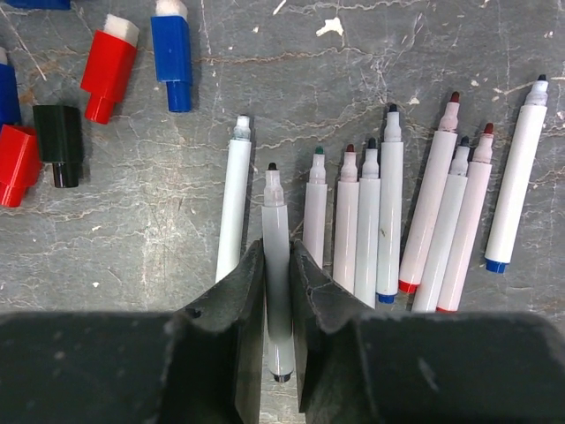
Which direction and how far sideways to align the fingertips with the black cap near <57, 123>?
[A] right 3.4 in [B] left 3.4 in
B
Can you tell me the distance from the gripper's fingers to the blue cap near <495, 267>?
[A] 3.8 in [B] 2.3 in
A
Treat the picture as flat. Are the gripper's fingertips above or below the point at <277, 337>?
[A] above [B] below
A
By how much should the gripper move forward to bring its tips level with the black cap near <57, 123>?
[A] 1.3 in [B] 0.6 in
A
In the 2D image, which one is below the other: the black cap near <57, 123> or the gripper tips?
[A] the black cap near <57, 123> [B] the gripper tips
B
